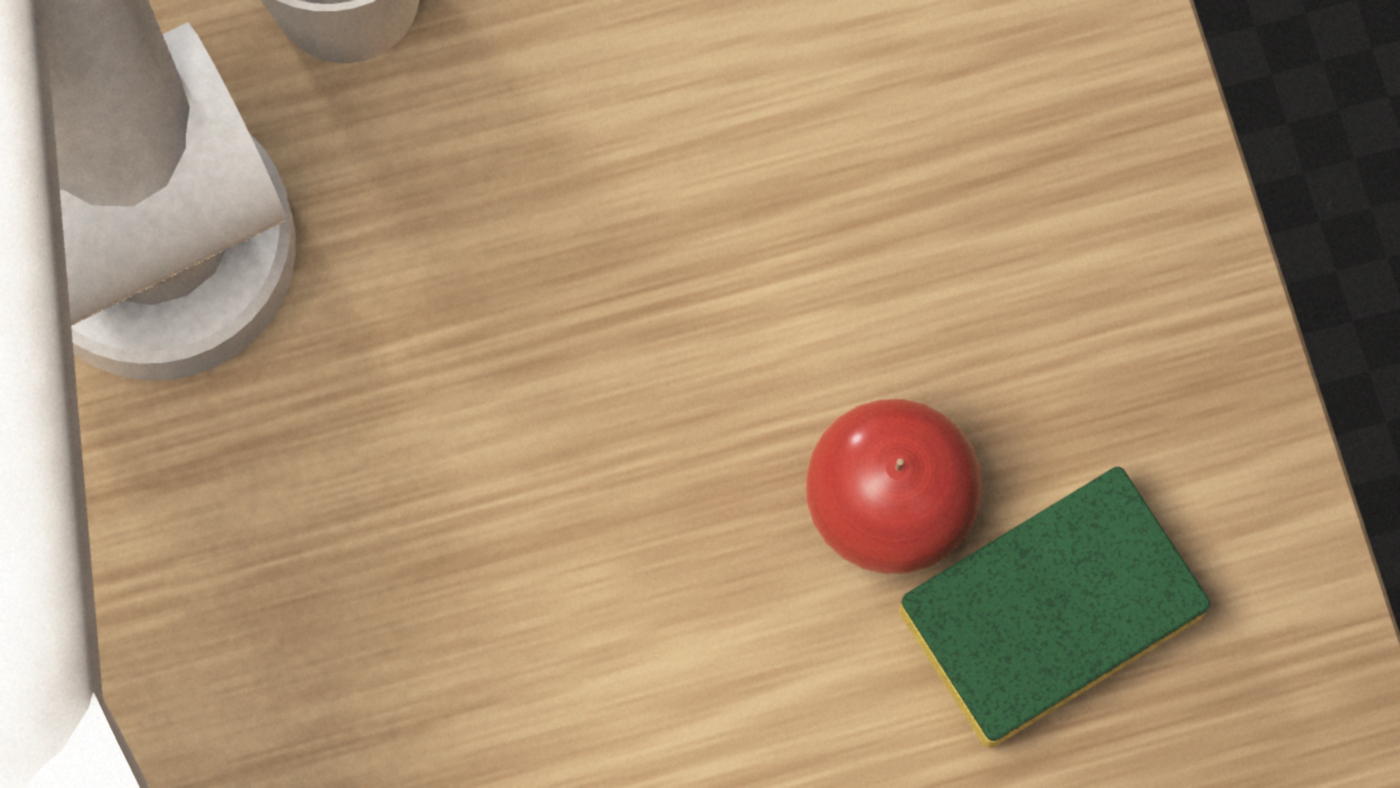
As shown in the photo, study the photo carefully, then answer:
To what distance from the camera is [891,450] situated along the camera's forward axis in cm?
160.8

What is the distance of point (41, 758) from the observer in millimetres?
1391

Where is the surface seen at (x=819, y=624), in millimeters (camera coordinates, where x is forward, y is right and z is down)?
(1656, 48, 93)

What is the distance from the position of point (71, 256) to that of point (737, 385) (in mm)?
288

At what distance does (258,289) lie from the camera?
1651 mm

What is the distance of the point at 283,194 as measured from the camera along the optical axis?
1664 mm

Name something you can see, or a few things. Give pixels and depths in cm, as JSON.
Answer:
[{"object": "sponge", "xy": [1053, 606], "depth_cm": 163.4}]

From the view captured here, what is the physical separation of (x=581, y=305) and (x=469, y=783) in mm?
202

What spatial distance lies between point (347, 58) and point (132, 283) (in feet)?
0.580

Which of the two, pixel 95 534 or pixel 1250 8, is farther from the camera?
pixel 1250 8

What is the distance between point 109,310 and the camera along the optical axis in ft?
5.407

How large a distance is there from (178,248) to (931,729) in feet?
1.169

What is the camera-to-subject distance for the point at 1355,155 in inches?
99.61

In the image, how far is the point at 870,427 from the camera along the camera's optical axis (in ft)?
5.299

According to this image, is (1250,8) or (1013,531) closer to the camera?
(1013,531)

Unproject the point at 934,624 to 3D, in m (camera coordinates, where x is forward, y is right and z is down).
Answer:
(1.632, 0.093, 0.091)

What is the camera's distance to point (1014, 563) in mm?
1639

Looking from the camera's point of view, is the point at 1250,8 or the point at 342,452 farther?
the point at 1250,8
